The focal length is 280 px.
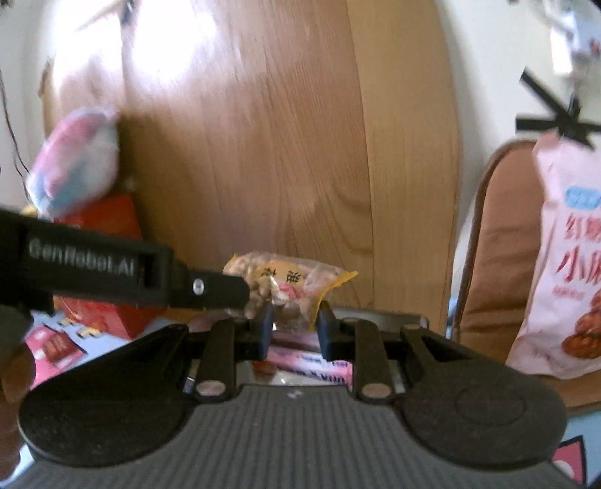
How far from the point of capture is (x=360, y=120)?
0.232 metres

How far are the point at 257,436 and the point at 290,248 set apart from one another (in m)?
0.283

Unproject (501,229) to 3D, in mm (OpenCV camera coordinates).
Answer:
(208, -12, 225)

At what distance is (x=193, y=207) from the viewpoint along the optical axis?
1.127ft

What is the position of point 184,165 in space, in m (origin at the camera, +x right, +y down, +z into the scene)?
(-0.135, -0.094, 0.321)

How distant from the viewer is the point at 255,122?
268 millimetres

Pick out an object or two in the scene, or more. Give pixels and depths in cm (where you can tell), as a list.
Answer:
- brown cushion [500,245]: 23.0 cm
- big pink snack bag [567,260]
- dark box [379,315]: 22.7 cm

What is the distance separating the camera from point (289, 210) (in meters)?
0.300

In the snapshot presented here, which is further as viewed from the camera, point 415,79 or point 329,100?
point 329,100

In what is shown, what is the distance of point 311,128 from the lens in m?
0.252

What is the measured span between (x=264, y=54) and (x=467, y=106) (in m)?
0.204

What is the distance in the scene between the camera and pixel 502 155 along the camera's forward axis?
0.205 m

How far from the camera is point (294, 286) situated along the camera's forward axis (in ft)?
0.470

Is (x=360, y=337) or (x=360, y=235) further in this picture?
(x=360, y=235)

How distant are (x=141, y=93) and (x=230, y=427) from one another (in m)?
0.398

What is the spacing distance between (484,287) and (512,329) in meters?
0.071

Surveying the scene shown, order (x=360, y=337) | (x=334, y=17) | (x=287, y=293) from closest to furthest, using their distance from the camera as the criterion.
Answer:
(x=360, y=337), (x=287, y=293), (x=334, y=17)

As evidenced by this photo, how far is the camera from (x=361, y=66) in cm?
21.0
